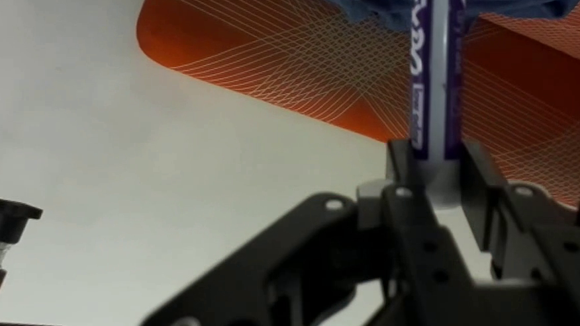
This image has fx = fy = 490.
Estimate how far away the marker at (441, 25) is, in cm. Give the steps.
True size ≈ 1.7 cm
Edge pixels: (410, 25), (462, 26)
Size in the image = √((462 - 410)² + (26 - 25)²) = 52 px
Distance = focal length · true size / size in the image = 490 · 1.7 / 52 = 16.0 cm
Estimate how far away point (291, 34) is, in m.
1.062
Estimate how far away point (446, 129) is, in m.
0.161
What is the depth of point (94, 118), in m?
1.066
